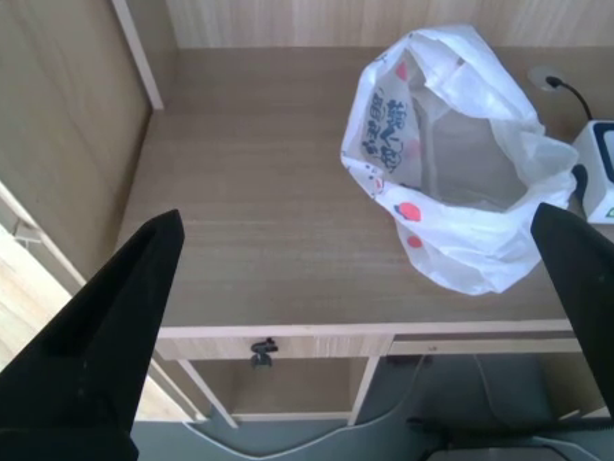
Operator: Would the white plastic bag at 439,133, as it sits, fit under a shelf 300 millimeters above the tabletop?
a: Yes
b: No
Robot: a
